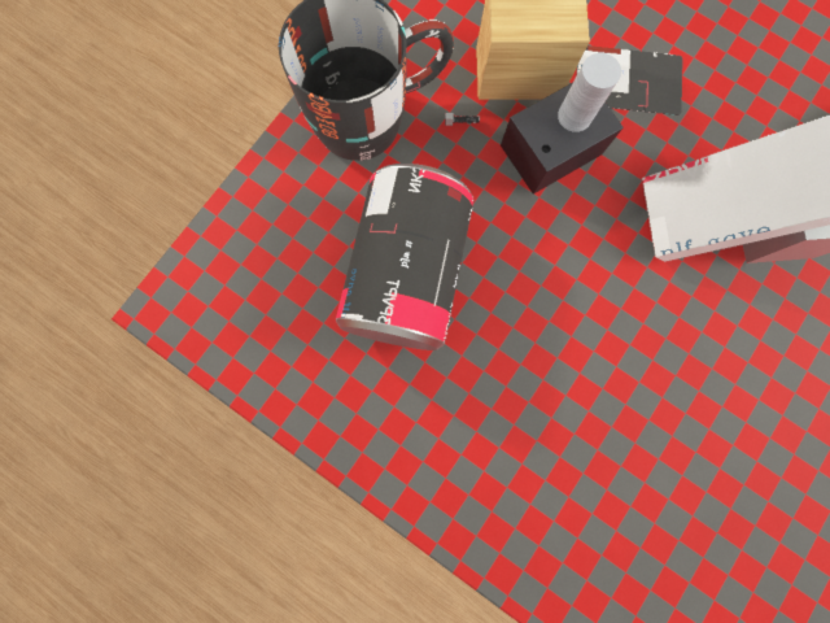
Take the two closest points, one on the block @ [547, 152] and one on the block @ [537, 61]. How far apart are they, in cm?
0.9 centimeters.

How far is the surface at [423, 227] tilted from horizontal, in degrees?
13°.

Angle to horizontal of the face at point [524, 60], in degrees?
90°.

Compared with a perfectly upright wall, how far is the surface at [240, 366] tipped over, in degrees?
90°.

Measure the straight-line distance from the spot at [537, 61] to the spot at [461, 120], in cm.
6.9 centimeters.

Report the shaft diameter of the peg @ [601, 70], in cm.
2.4 centimeters.

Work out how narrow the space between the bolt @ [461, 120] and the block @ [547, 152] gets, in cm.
2.4 centimeters.

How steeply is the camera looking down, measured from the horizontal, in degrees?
80°.

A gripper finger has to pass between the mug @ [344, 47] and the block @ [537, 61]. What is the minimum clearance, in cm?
2.4 centimeters.

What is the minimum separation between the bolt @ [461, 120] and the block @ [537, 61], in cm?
1.7 centimeters.

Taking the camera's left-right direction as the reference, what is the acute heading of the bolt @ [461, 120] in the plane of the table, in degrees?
1°.

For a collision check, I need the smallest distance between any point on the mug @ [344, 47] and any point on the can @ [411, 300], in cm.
2.9 centimeters.

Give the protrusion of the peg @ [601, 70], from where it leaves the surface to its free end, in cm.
5.0 centimeters.

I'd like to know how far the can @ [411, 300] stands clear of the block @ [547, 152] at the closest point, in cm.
5.6 centimeters.

